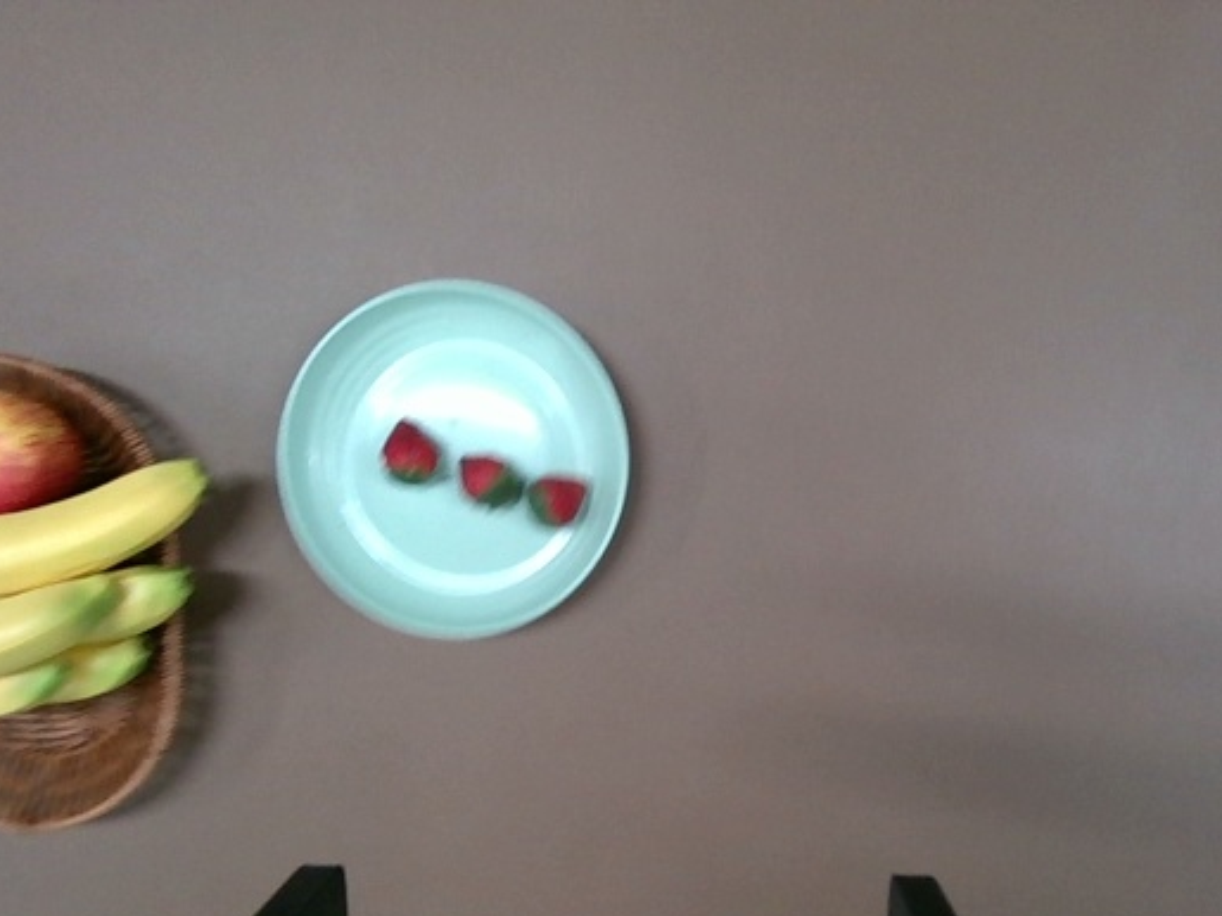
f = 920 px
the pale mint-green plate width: 20 cm
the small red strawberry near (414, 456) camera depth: 51 cm
